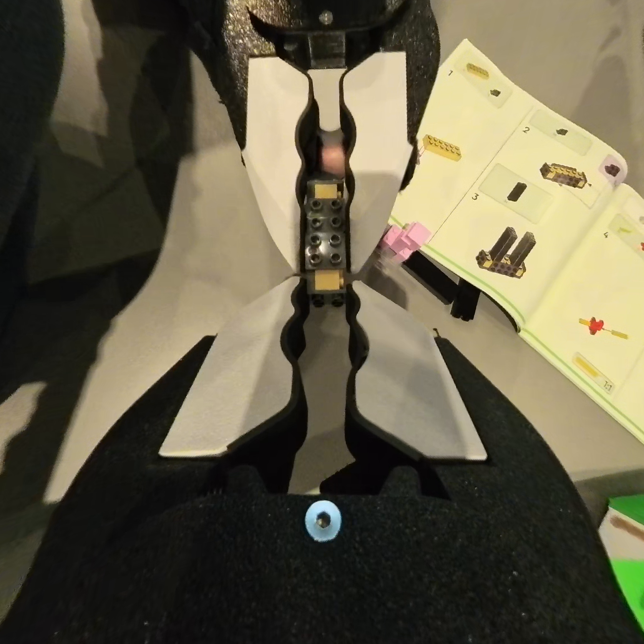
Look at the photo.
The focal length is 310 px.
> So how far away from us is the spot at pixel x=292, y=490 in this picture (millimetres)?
228 mm
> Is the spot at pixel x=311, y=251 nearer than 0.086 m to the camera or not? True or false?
False
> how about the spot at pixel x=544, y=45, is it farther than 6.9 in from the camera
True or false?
True
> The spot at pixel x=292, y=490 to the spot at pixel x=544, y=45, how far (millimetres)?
435 mm
